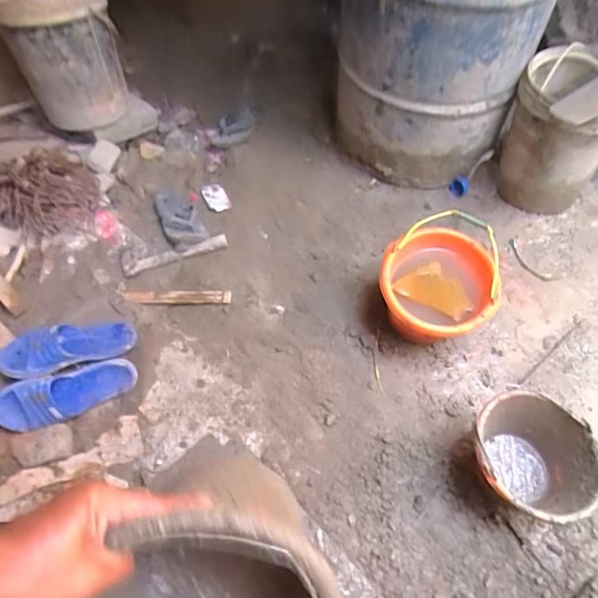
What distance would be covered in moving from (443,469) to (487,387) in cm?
24.1

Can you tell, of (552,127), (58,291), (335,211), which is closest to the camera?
(552,127)

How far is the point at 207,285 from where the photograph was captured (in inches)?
47.96

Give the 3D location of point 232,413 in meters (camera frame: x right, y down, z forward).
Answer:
(-0.151, 0.267, 1.046)

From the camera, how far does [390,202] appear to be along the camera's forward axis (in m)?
1.438

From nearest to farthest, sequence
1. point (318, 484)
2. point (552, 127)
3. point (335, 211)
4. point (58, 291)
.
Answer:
point (318, 484) → point (552, 127) → point (58, 291) → point (335, 211)

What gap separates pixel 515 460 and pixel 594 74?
1039 millimetres

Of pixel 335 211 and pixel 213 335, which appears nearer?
pixel 213 335

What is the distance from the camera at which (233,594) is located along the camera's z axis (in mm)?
486

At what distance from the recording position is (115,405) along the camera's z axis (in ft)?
3.496

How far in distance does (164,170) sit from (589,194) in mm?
1343

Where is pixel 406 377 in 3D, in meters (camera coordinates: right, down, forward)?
(0.268, 0.197, 1.094)

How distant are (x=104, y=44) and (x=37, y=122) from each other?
0.376m

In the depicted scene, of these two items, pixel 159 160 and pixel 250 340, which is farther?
pixel 159 160

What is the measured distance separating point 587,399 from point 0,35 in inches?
70.82

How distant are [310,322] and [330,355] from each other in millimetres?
107

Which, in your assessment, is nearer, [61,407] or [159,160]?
[61,407]

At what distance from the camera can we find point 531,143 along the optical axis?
1193 mm

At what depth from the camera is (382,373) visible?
109.9 cm

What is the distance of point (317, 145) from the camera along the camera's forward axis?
1518 millimetres

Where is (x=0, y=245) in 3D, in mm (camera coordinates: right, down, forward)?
(-785, -139, 1248)

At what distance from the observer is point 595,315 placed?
1.148 meters

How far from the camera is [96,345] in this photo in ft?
3.703
